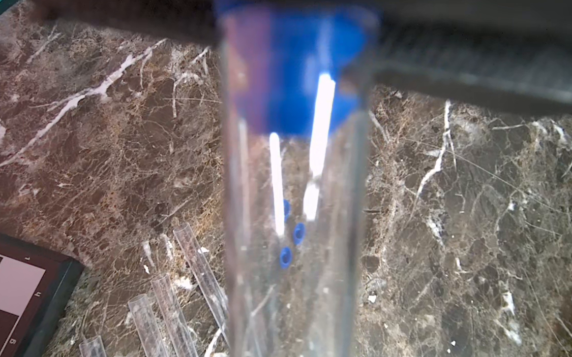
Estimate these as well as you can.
The spot at <464, 328> has a depth from the camera of 0.309 metres.
The spot at <140, 111> sits 0.354 metres from the camera.
The scene depth at the spot at <169, 242> is 0.303 metres.
Along the camera's viewing axis, the spot at <166, 285> is 0.284 metres out.
